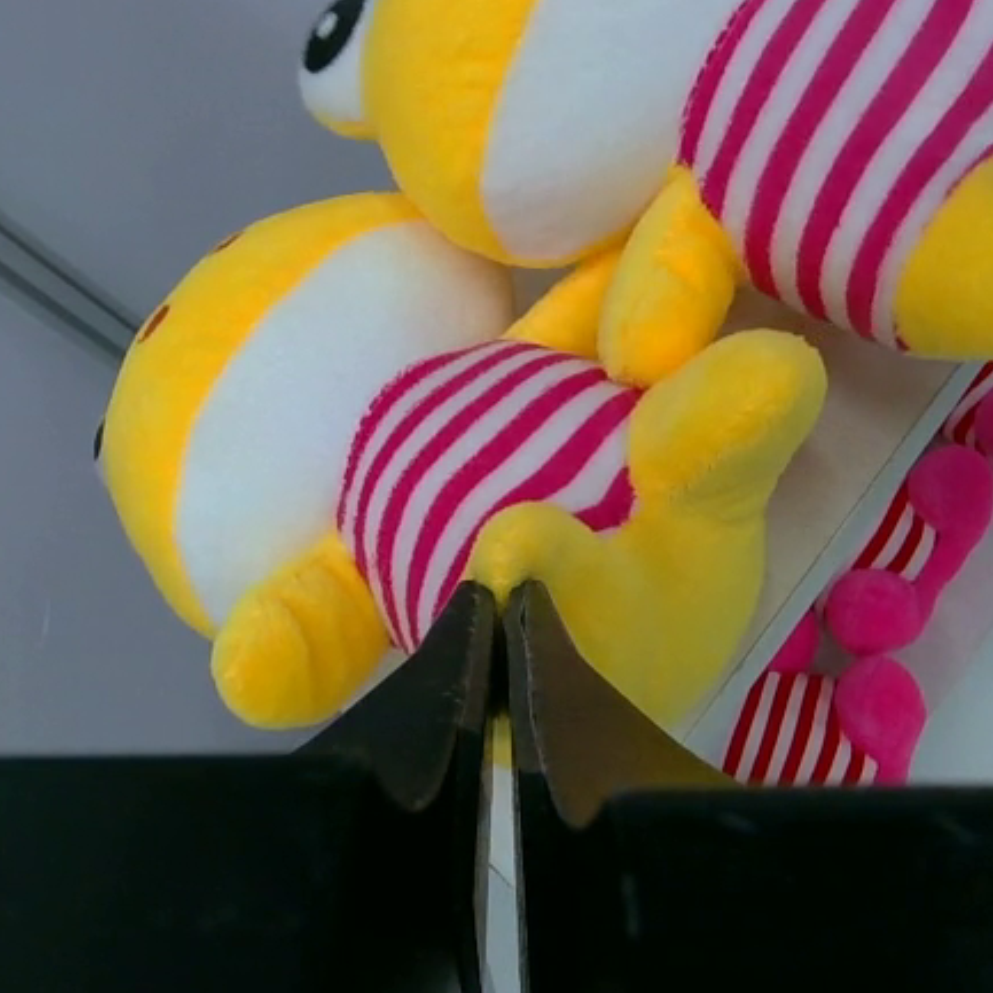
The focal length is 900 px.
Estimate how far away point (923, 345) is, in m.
0.170
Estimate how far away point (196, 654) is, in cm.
56.5
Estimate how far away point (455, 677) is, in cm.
10.0
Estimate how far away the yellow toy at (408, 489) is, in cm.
21.0
